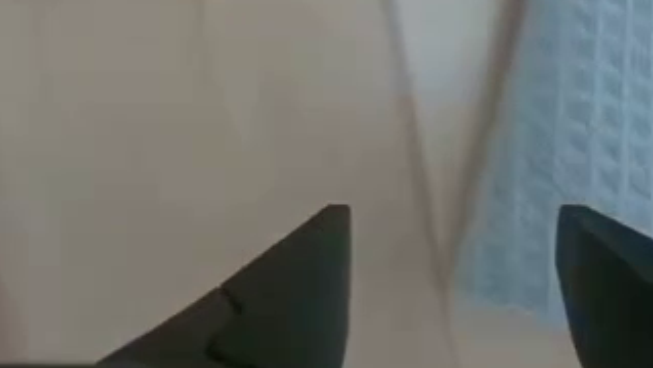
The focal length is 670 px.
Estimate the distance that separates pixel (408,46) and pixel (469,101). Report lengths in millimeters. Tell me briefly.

A straight line from pixel (408,46) to pixel (469,101) would be 20 mm long.

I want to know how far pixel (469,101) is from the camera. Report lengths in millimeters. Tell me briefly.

Pixel (469,101) lies at roughly 154 mm from the camera.

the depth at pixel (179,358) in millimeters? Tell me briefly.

In camera coordinates, pixel (179,358) has a depth of 62 mm.

